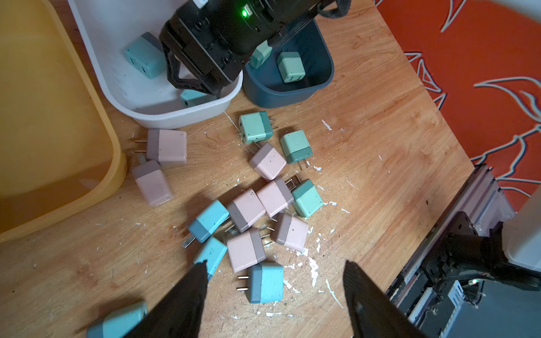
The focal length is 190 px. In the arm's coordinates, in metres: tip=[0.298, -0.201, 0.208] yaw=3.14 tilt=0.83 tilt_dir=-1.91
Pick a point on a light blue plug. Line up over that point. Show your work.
Light blue plug: at (265, 282)
Where the gripper would land: (230, 244)
Gap right in the picture: about 0.048 m
Gap up in the picture: about -0.045 m
Picture right, in the arm's axes = (cos(yaw), sin(yaw)) = (cos(3.14), sin(3.14)) = (-1.000, 0.002)
Picture up, in the arm's axes = (-sin(yaw), cos(yaw)) = (-0.002, -1.000)
Move = gap right * picture right + gap up * picture up = 0.048 * (-1.000, 0.002) + (-0.045) * (-0.002, -1.000) = (-0.048, 0.045) m
New position = tip + move = (0.298, -0.201) + (-0.048, 0.045) = (0.250, -0.156) m
Length of the move = sqrt((-0.048)^2 + 0.045^2) = 0.066 m
Lined up already (within 0.02 m)? 0.066 >= 0.02, so no
